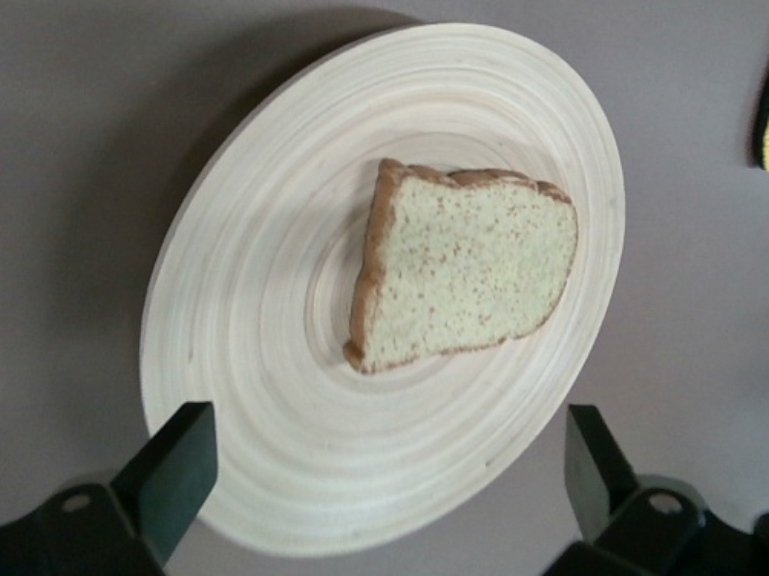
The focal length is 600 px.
Input: Along the gripper's own up/down axis, how far is the plate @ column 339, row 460 from the gripper's pointing line? [cm] Number only. Positive means up.
Output: -10
Input: Tell me whether the plate sits left of the fingers. Answer yes or no.
Output: yes
Input: In a straight line, how far is the bread @ column 469, row 250 from the fingertips? [cm] Number only.
Output: 18
Input: The plate — how far ahead of the fingertips along the approach axis? [cm] Number only.
Output: 17
